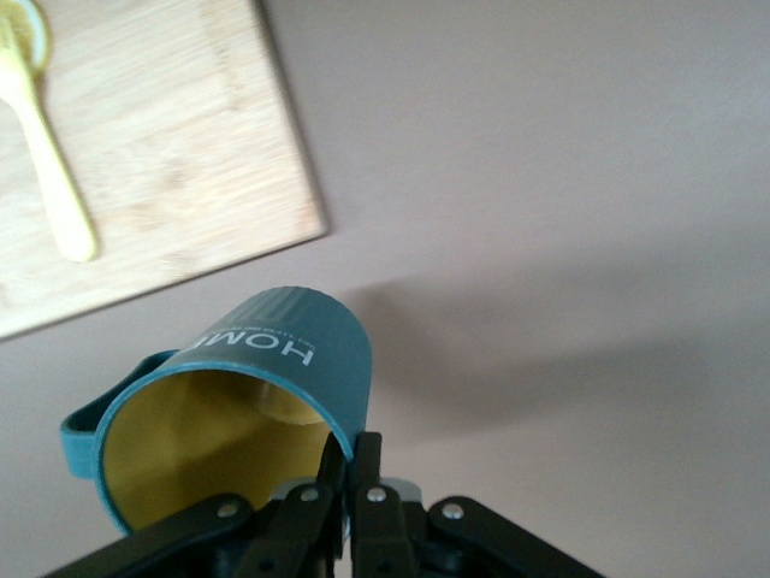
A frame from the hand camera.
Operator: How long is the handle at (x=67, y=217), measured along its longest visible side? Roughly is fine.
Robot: Best guess, 10 centimeters.
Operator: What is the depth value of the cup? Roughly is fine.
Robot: Close to 22 centimeters.
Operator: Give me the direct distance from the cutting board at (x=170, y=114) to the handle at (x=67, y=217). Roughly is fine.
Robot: 10 centimeters or so.
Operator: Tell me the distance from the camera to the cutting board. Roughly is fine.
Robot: Somewhere near 29 centimeters.
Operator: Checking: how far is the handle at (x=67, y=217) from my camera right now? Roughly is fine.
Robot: 31 centimeters, roughly.
